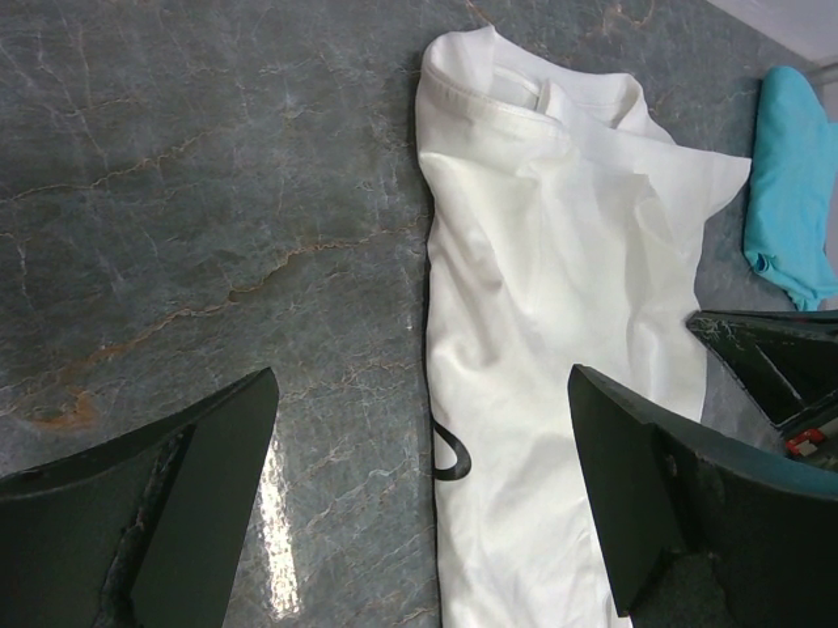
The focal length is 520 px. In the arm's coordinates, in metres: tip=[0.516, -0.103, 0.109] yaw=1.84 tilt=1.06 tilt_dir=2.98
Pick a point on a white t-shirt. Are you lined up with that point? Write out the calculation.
White t-shirt: pixel (574, 208)
Going straight down, the gripper lands at: (294, 364)
Error right in the image: about 0.176 m
Error up in the image: about 0.090 m
Image right, in the arm's axes = (cos(yaw), sin(yaw)) = (cos(1.84), sin(1.84)) = (-0.266, 0.964)
Image up, in the arm's axes = (-sin(yaw), cos(yaw)) = (-0.964, -0.266)
Move = error right * image right + error up * image up = 0.176 * (-0.266, 0.964) + 0.090 * (-0.964, -0.266) = (-0.134, 0.146) m
New position = tip + move = (0.516, -0.103) + (-0.134, 0.146) = (0.382, 0.043) m
Distance to move = sqrt((-0.134)^2 + 0.146^2) = 0.198 m
Lined up (within 0.02 m)? 0.198 >= 0.02, so no
